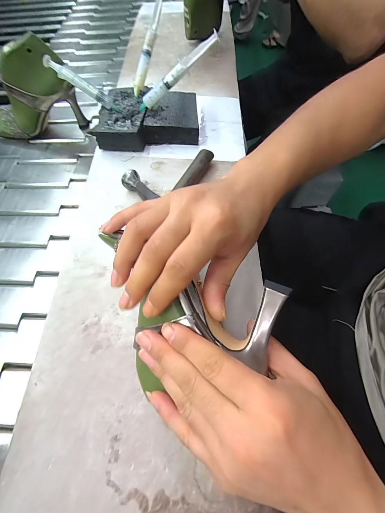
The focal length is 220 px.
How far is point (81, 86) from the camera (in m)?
0.353
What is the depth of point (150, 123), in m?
0.363
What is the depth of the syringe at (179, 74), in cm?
32.7
